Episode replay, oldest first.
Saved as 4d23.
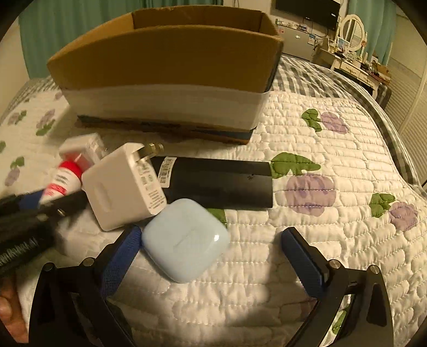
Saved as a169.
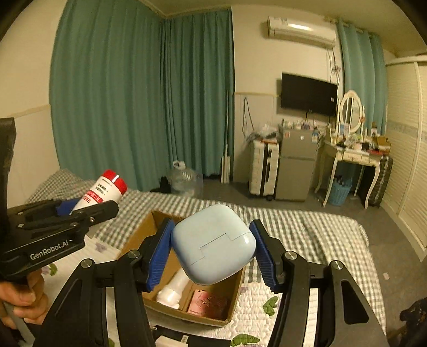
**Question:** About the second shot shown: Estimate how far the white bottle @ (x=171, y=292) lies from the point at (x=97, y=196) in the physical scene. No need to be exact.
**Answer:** ~23 centimetres

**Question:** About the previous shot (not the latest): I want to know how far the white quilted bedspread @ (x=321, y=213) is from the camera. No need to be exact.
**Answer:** ~11 centimetres

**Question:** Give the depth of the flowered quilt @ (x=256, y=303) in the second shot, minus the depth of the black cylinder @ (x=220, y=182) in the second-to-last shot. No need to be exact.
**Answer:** 14 centimetres

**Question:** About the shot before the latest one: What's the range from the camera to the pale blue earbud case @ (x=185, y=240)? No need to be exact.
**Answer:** ~9 centimetres

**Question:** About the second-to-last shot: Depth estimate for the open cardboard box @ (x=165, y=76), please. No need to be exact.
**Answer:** ~10 centimetres

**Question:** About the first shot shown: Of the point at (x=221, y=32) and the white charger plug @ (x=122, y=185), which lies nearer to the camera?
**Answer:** The point at (x=221, y=32)

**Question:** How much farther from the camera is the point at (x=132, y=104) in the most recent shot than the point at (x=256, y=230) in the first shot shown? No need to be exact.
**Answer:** 129 centimetres

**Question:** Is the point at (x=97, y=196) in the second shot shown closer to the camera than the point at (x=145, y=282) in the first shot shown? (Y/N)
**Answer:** N

